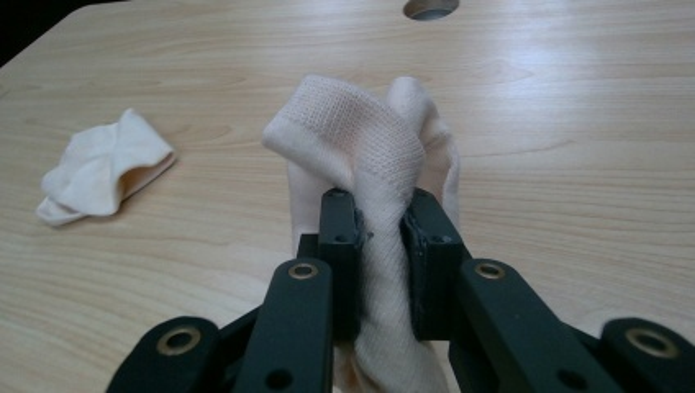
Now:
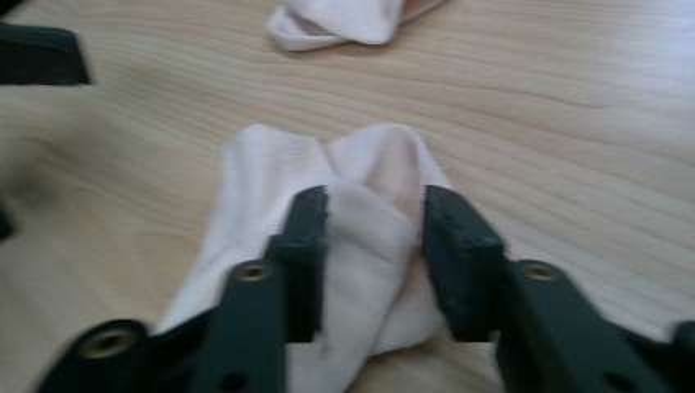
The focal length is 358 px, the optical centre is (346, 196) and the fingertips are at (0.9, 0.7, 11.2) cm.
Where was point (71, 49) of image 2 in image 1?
out of view
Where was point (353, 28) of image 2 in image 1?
[91, 206]
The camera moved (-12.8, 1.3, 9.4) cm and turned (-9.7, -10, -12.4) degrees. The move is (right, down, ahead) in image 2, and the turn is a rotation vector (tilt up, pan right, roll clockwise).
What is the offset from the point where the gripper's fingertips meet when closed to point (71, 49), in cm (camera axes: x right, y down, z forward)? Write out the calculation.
Match in image 1: out of view, so can't triangulate
Depth by eye ≈ 15.6 cm
Right of the camera ≈ -12.2 cm
Down from the camera ≈ -6.5 cm
From the fingertips = (right, down, depth) - fingertips = (-12.2, -6.5, 15.6) - (0.9, 0.7, 11.2) = (-13.1, -7.2, 4.4) cm
Is that point where the fingertips would close? no
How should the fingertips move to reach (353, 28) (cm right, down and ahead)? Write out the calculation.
Match in image 1: (91, 206)
Lens distortion: small
With the camera's turn undone = (91, 206) rotated by (9.7, 10, 12.4) degrees = (181, 103)
Parallax in x = 181 - 353 = -172 px
Pixels from centre = 181 - 346 = -165 px
Depth = (focal length * move right - pixels from centre * move ahead) / parallax = (358 * (-12.8) - (-165) * 9.4) / (-172) = (-4582.4 - (-1551)) / (-172) = -3031.4 / (-172) = 17.6 cm
Right of the camera = (x - centre x) * depth / focal length = (353 - 346) * 17.6 / 358 = 0.3 cm
Down from the camera = (y - centre y) * depth / focal length = (28 - 196) * 17.6 / 358 = -8.3 cm
From the fingertips = (right, down, depth) - fingertips = (0.3, -8.3, 17.6) - (0.9, 0.7, 11.2) = (-0.6, -9.0, 6.4) cm
Is that point where the fingertips would close? no
